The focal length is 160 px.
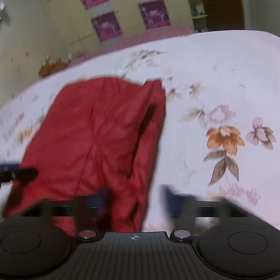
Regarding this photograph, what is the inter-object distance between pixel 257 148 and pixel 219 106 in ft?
0.339

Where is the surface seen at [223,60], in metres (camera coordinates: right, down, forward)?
(0.228, -0.221, 0.358)

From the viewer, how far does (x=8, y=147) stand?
0.389 m

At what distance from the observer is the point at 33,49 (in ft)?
4.754

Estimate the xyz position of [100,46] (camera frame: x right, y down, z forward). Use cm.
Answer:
(-61.2, -151.2, 221.3)

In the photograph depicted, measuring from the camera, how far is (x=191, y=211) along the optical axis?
7.4 cm

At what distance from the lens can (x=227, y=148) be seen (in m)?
0.195

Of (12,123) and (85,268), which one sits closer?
(85,268)

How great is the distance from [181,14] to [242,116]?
2.416 m

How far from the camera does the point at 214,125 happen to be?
0.753 feet

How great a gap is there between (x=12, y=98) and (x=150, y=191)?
172.4 centimetres

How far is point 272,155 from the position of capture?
0.536ft

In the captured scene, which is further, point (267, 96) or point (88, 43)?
point (88, 43)

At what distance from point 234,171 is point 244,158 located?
0.026 metres

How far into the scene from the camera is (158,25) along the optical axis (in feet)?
6.336

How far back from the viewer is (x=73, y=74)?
59.4 centimetres
